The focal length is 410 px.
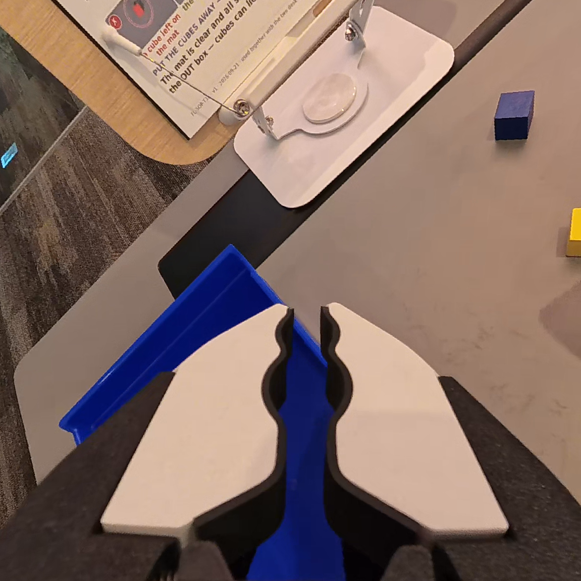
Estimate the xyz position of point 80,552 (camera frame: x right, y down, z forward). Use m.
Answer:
(-0.031, 0.039, 0.057)

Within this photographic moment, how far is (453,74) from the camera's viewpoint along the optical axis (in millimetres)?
414

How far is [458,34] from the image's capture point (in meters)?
0.426

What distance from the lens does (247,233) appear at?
18.32 inches

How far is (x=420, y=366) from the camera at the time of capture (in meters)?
0.096

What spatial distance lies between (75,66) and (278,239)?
0.217 m

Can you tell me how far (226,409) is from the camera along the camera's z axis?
84 mm

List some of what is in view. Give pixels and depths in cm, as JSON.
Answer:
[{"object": "grey mat", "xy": [509, 373], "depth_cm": 28.3}]

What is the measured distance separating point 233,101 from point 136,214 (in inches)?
66.81

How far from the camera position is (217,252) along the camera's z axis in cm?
47.7

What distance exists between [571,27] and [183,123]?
343mm

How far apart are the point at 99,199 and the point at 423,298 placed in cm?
206.9

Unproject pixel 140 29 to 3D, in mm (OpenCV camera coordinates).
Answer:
(-97, -167, 291)

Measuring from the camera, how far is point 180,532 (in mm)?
60

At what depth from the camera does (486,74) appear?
1.284 ft
